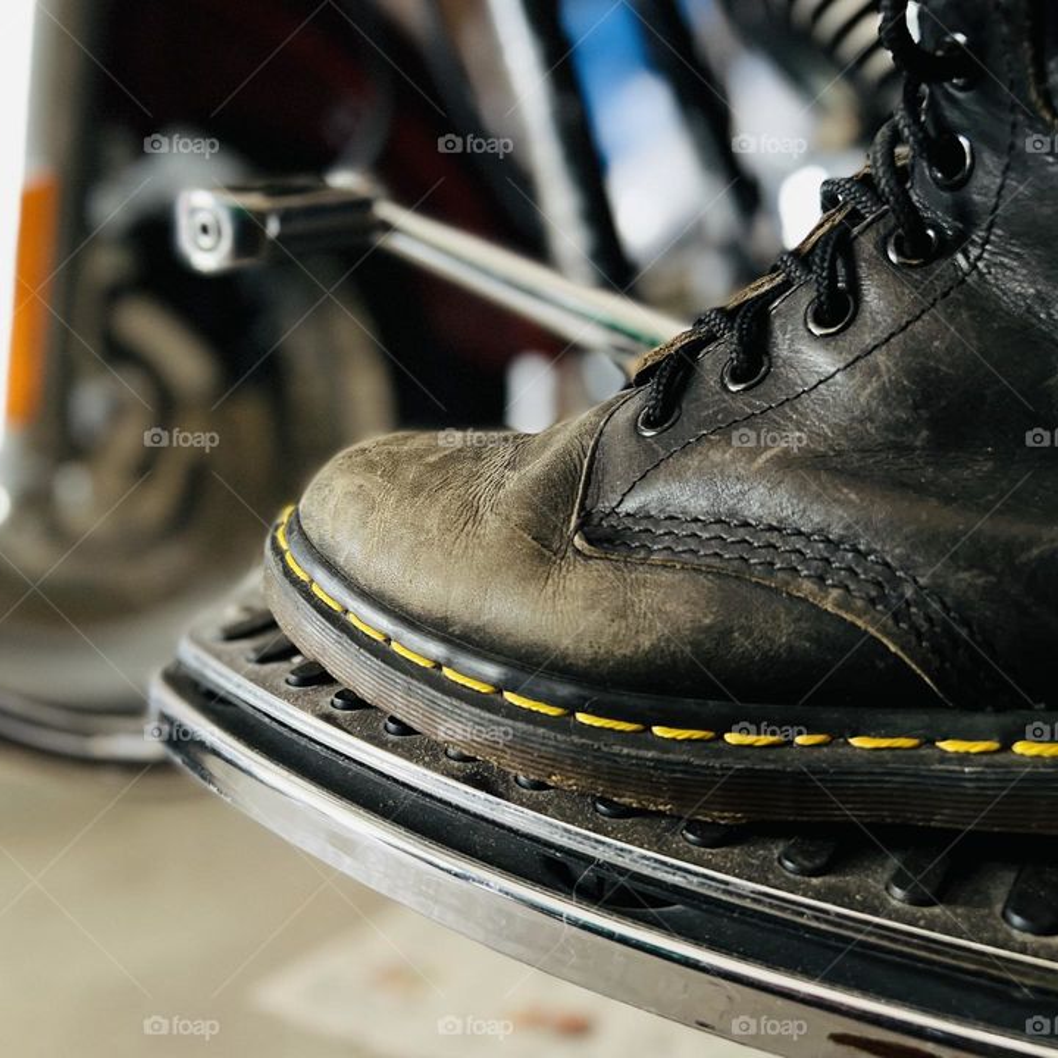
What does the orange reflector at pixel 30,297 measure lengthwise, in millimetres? ~100 mm
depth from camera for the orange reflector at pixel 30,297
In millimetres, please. ~785 mm
